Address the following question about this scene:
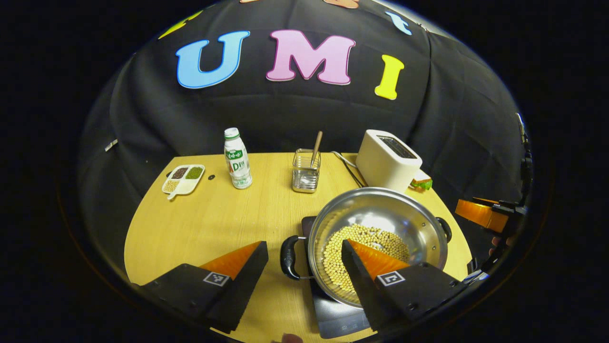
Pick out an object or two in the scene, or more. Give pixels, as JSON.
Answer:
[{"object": "cooktop", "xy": [335, 317]}]

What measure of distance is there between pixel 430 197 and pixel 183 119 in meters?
1.052

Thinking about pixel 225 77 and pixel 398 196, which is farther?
pixel 225 77

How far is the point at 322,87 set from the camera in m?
0.536

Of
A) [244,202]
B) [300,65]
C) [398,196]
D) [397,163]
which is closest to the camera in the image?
[398,196]

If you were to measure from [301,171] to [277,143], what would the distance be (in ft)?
1.046

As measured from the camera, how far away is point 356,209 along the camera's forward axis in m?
0.281

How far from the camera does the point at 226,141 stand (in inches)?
13.53

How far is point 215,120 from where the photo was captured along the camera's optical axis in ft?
1.744

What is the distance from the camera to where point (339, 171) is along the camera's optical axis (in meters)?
0.534

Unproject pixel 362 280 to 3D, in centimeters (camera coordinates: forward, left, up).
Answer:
(7.4, -4.0, -8.2)

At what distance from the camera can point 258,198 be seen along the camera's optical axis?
0.414 metres

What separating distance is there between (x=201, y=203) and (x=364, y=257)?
445mm

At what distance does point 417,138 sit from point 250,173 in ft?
3.266

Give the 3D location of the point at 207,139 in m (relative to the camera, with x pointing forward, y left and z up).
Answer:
(0.576, 0.436, 0.178)

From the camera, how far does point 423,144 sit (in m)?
0.735

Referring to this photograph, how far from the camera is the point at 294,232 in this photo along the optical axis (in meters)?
0.327

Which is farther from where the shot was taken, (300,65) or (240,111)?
(240,111)
